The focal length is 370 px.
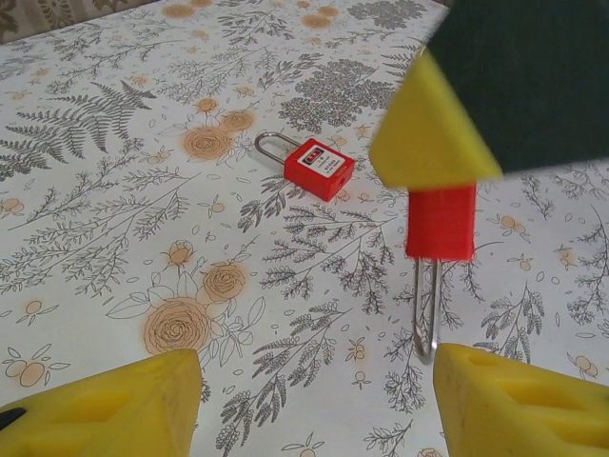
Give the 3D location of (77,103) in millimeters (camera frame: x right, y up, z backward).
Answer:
(-218, 119, -347)

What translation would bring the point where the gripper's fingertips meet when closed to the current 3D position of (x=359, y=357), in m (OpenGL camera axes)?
(0.029, -0.044, -0.131)

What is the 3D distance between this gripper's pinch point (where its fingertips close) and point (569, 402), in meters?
0.053

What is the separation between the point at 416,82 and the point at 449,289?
0.669 ft

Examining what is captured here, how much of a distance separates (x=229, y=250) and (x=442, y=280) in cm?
15.4

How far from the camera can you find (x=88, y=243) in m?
0.256

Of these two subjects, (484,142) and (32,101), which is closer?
(484,142)

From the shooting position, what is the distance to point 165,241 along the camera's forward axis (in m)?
0.262

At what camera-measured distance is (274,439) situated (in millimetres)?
194

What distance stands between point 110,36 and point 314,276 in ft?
1.269

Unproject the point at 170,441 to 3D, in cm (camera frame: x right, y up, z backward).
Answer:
(-2.8, -4.4, -7.6)

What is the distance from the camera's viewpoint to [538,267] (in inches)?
11.01

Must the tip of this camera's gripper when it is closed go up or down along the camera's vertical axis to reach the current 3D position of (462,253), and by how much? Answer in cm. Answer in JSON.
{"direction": "up", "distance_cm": 2.7}

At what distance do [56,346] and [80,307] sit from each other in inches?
0.97

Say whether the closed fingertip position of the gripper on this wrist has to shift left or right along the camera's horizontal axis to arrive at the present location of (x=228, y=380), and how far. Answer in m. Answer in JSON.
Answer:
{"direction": "left", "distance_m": 0.047}

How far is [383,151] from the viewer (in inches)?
4.25

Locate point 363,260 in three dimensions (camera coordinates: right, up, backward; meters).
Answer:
(0.041, -0.023, -0.269)

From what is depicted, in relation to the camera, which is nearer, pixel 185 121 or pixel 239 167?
pixel 239 167

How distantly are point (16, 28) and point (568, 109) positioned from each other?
0.570 m

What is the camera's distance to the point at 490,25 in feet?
0.253

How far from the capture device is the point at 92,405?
73 mm

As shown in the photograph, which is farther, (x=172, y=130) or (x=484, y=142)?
(x=172, y=130)

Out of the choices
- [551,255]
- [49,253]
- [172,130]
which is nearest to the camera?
[49,253]

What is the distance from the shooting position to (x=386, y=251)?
27.5 cm

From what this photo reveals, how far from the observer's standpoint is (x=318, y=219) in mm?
288

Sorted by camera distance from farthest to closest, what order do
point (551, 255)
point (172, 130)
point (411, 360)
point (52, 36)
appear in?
point (52, 36) > point (172, 130) > point (551, 255) > point (411, 360)

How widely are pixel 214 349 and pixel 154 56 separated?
344mm
